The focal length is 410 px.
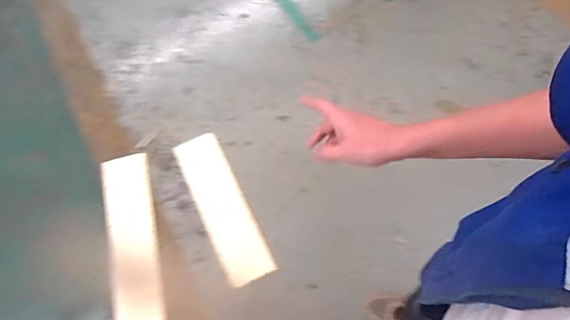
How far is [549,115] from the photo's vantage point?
0.405m

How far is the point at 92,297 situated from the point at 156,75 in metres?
0.932

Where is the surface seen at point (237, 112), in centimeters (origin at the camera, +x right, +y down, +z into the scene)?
(-19.9, -19.6, 168.8)

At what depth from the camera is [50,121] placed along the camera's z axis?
5.378 feet

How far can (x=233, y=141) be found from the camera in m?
1.642

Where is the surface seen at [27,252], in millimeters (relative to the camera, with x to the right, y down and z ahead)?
(-930, 334, 1466)

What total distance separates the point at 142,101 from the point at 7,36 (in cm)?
91.6

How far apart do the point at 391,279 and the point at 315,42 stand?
106.5 centimetres

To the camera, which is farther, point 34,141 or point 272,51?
point 272,51

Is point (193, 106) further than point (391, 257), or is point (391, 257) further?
point (193, 106)

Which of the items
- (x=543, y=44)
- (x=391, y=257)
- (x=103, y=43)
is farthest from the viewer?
(x=103, y=43)

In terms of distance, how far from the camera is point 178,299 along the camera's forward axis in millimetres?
1384

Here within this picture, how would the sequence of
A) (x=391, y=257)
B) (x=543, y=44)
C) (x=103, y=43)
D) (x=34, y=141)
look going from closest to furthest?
(x=391, y=257) → (x=34, y=141) → (x=543, y=44) → (x=103, y=43)

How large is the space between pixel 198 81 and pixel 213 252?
0.759 metres

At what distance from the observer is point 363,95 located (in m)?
1.707

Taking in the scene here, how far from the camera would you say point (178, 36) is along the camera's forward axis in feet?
6.229

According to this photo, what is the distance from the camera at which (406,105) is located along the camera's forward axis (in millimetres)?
1677

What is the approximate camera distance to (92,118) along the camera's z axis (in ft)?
5.577

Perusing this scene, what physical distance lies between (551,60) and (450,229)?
924 mm

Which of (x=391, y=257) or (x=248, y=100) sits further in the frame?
(x=248, y=100)

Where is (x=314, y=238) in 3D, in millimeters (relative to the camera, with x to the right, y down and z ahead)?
(108, 286, 1471)

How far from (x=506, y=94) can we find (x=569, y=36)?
0.474 meters

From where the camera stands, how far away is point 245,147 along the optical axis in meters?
1.639
